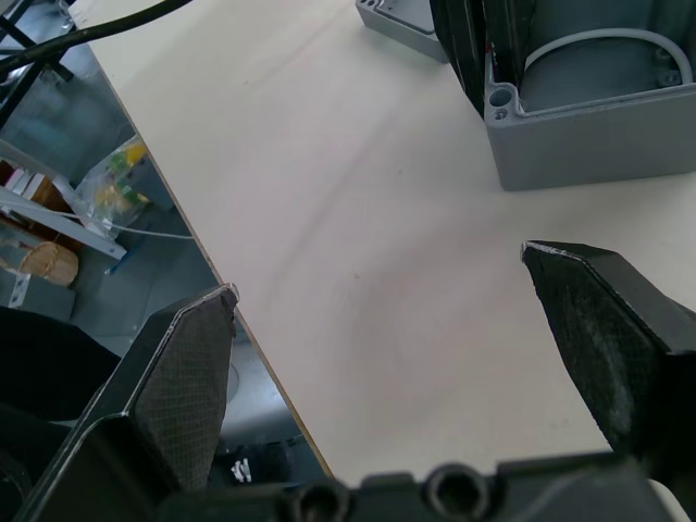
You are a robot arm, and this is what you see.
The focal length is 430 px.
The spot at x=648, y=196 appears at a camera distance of 16 centimeters.
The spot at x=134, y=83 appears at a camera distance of 34 centimeters.
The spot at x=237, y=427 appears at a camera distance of 34 centimeters.
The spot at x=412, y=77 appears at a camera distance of 23 centimeters.
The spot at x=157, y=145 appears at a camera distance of 29 centimeters.
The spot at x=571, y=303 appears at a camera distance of 8 centimeters.
